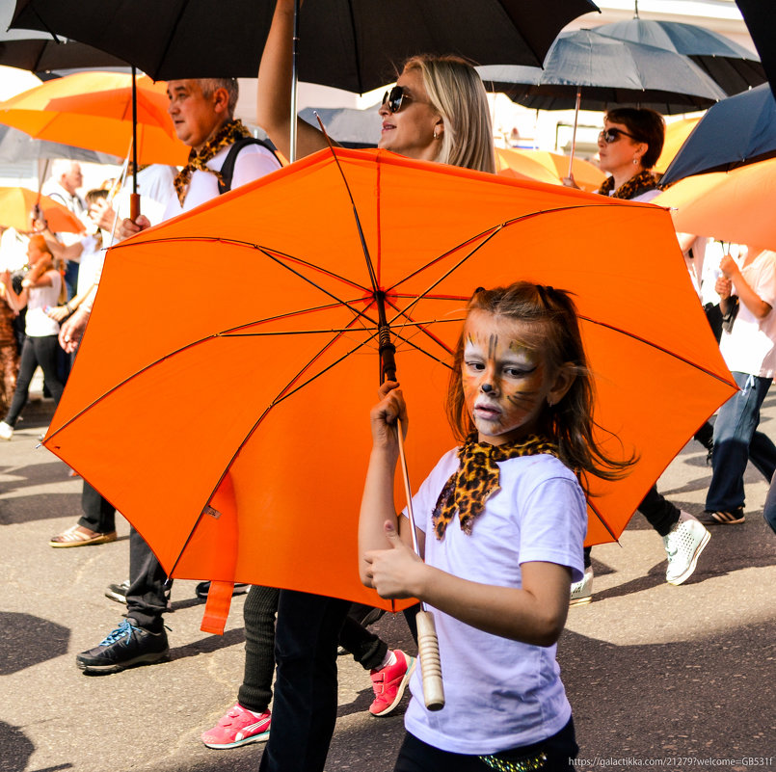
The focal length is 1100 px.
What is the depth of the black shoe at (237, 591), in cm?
543.8
